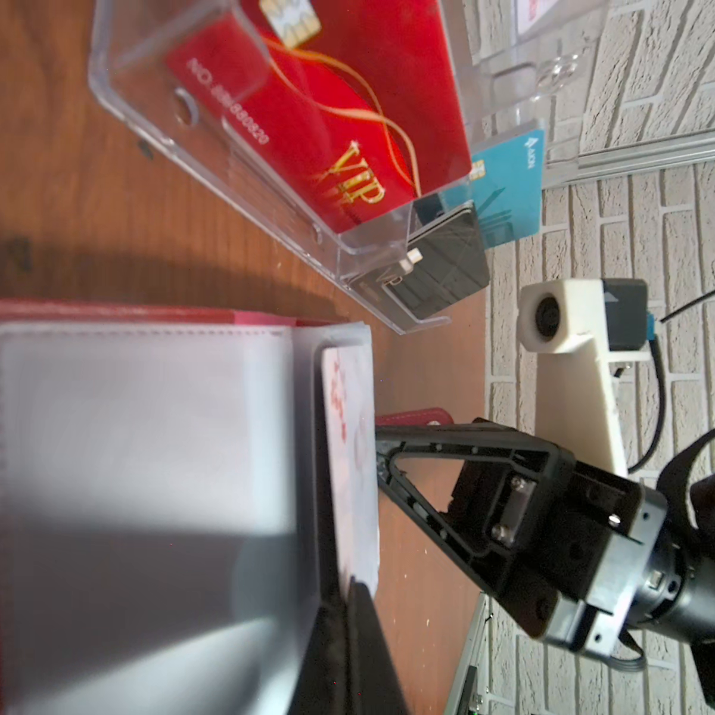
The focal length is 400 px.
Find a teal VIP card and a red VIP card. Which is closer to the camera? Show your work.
Teal VIP card: at (506, 177), depth: about 17.0 cm
Red VIP card: at (335, 95), depth: about 9.7 cm
Depths: 9.7 < 17.0
Closer to the camera: red VIP card
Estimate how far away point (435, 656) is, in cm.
34.3
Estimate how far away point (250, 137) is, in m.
0.10
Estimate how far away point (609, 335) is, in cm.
17.8
